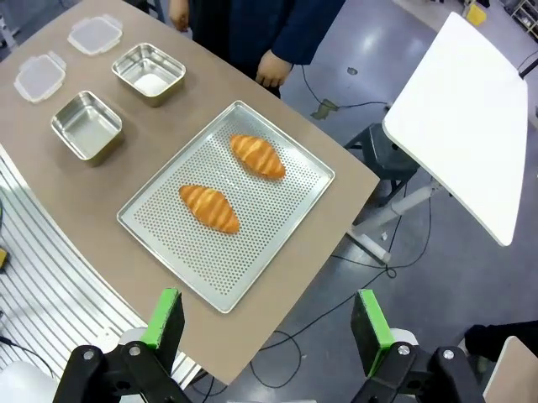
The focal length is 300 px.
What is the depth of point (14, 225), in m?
0.649
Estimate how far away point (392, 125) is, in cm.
80.8
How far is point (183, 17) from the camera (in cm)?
84.3
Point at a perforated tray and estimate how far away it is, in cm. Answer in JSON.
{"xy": [217, 264], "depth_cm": 60.2}
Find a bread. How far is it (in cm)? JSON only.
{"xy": [208, 203], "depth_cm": 59.0}
